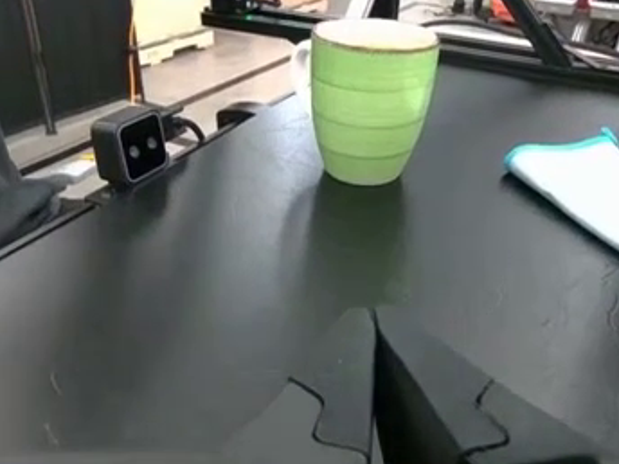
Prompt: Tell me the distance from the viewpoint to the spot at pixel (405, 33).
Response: 40.6 centimeters

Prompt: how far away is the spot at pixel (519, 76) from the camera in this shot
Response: 67.7 centimeters

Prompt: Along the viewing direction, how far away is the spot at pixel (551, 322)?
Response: 31.1 centimeters

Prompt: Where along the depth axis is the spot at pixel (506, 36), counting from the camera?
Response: 74.3 centimeters

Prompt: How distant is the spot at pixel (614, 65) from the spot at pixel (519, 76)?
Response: 10.8 centimeters

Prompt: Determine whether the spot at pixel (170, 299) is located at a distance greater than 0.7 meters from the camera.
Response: No

